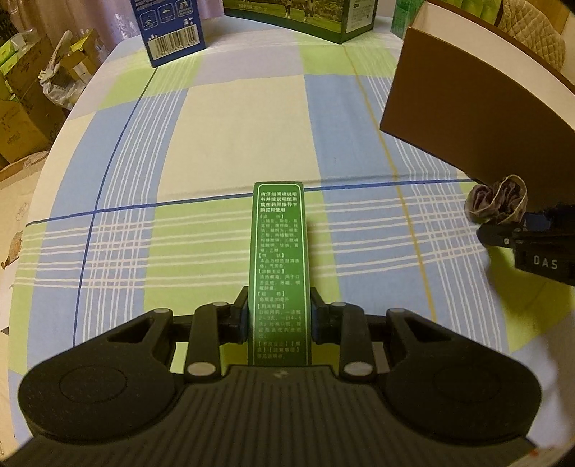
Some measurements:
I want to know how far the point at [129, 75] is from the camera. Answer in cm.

32.3 cm

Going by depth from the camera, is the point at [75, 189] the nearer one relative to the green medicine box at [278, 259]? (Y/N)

N

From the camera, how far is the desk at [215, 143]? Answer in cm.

24.8 cm

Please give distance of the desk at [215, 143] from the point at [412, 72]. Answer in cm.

19.4 cm

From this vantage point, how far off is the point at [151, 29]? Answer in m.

0.269 m

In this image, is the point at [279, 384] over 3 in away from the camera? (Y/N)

N

